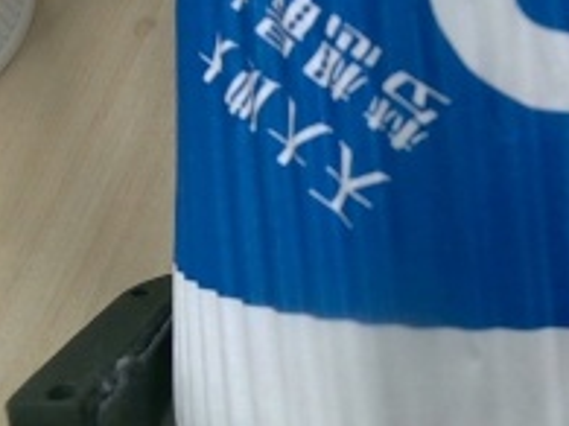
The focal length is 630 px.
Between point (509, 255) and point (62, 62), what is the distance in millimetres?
153

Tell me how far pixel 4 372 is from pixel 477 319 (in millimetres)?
123

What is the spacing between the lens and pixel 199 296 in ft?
0.214

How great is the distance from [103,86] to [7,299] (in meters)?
0.058

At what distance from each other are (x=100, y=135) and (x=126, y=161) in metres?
0.011

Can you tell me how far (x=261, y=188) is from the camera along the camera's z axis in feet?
0.187

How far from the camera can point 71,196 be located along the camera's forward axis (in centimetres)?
15.9

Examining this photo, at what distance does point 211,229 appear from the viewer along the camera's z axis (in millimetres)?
62

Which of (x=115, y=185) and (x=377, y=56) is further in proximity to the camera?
(x=115, y=185)

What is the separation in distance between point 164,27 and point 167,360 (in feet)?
0.375

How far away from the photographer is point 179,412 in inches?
2.87

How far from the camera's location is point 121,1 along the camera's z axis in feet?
0.596

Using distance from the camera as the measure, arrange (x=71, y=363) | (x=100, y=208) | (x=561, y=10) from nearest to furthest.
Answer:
(x=561, y=10) < (x=71, y=363) < (x=100, y=208)

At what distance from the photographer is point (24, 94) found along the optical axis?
6.86 inches

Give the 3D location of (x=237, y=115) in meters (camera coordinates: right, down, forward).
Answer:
(-0.004, -0.008, 0.057)

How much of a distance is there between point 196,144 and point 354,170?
0.057 ft

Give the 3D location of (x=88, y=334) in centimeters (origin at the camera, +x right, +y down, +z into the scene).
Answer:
(-2.4, 1.5, 8.3)

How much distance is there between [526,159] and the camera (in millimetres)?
48

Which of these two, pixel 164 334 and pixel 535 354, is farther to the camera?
pixel 164 334

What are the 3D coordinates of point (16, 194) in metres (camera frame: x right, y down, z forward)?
(-0.063, -0.004, 0.162)

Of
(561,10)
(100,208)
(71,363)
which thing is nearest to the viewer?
(561,10)

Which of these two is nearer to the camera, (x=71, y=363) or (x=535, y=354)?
(x=535, y=354)

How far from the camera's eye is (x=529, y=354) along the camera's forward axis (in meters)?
0.050
